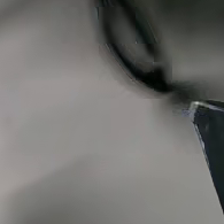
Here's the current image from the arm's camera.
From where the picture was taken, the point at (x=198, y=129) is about 11 cm away.
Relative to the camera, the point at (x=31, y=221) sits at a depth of 12 cm.
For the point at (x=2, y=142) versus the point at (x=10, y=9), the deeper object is the point at (x=10, y=9).
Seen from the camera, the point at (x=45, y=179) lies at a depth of 13 cm.
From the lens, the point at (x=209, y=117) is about 10 cm away.
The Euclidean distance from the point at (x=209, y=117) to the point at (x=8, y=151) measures 6 cm.
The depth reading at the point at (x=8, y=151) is 14 cm.
